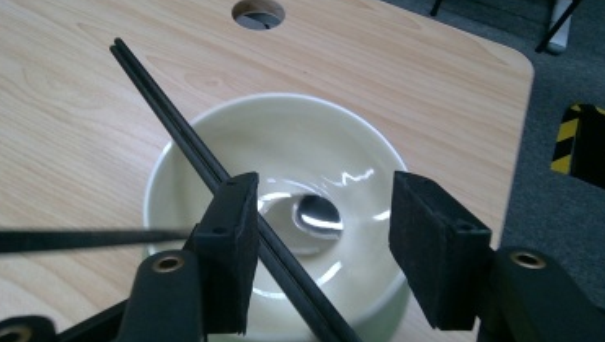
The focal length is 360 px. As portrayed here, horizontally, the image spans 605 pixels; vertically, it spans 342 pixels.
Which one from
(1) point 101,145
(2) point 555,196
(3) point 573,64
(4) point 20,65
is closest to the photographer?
(1) point 101,145

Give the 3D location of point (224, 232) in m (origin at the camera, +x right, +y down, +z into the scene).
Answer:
(-0.016, 0.012, 0.071)

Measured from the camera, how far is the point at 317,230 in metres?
0.19

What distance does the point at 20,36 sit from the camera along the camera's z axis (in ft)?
0.94

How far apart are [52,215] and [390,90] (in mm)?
259

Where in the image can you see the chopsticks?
(170,109)

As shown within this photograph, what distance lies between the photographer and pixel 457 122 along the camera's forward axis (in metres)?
0.28

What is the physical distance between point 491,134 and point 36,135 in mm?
337

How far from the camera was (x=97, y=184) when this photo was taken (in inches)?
8.93

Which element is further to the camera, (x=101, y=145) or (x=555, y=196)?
(x=555, y=196)

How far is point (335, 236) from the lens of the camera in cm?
19.6

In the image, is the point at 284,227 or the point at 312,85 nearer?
the point at 284,227

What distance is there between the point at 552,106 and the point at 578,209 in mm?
405

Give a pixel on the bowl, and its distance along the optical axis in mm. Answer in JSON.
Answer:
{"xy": [217, 137], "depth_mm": 183}

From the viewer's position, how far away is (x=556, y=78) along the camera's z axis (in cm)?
133.6

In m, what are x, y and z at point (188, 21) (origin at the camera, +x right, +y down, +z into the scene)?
(-0.103, -0.135, 0.317)

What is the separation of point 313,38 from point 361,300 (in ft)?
0.81

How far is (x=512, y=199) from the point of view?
1.04 m

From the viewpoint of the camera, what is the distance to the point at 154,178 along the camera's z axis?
15.4 cm
